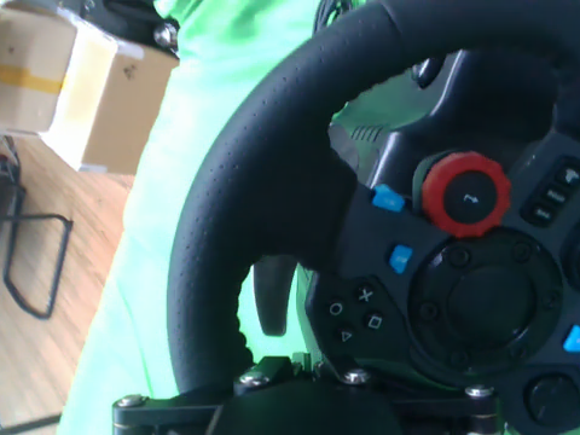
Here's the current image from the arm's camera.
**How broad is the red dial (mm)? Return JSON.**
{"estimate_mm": 36}

